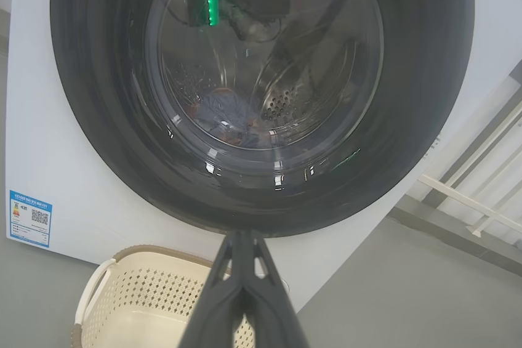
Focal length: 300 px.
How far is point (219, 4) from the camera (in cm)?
35.6
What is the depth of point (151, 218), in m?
0.508
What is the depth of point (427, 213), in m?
1.598
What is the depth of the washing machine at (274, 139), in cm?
43.7
